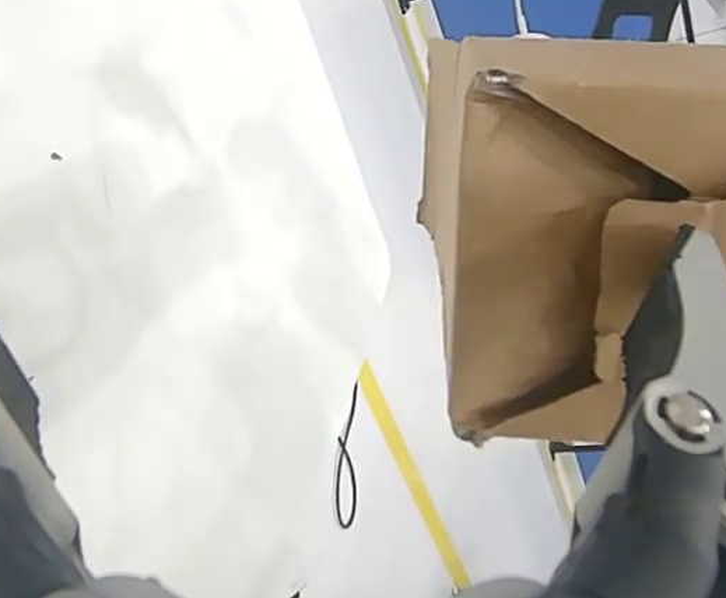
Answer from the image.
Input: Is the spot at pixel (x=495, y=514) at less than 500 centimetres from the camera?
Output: Yep
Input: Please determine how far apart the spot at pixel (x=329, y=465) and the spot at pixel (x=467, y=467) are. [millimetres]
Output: 2375 millimetres
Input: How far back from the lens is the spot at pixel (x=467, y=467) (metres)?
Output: 2.823 metres
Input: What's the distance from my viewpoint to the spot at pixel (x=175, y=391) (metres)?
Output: 0.383 metres
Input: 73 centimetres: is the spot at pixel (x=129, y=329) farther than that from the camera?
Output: Nope
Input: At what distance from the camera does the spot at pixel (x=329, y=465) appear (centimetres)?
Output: 55.2 centimetres
